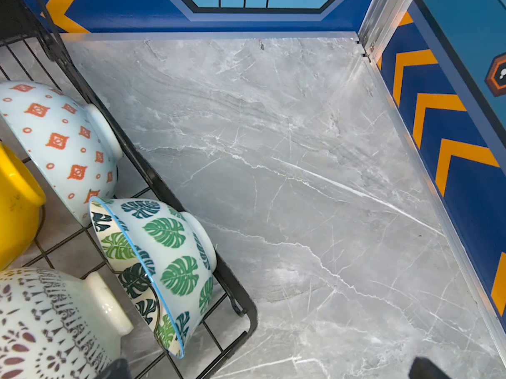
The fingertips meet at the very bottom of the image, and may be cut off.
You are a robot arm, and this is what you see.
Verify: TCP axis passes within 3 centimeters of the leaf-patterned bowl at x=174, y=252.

nope

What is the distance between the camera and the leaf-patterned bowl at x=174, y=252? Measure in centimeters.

17.5 centimeters

